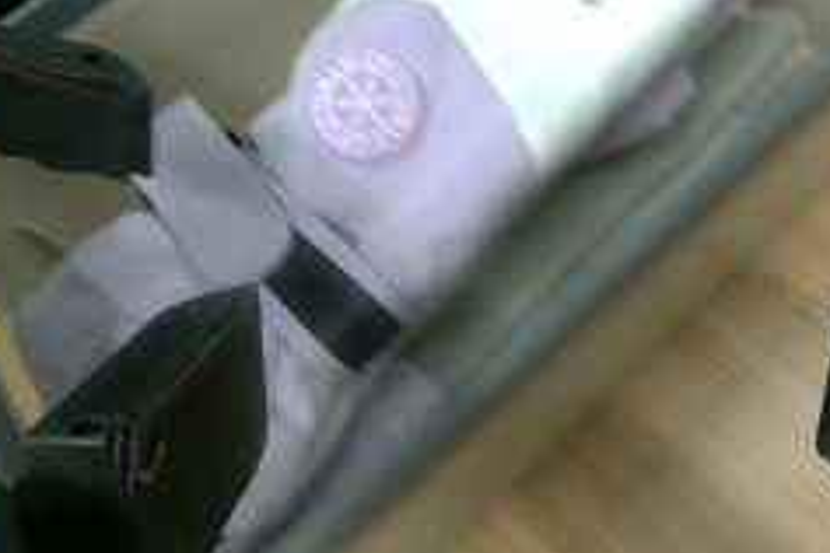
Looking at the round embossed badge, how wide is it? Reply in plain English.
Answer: About 1.1 inches across.
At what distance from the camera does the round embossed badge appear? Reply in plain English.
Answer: Somewhere near 7.8 inches.
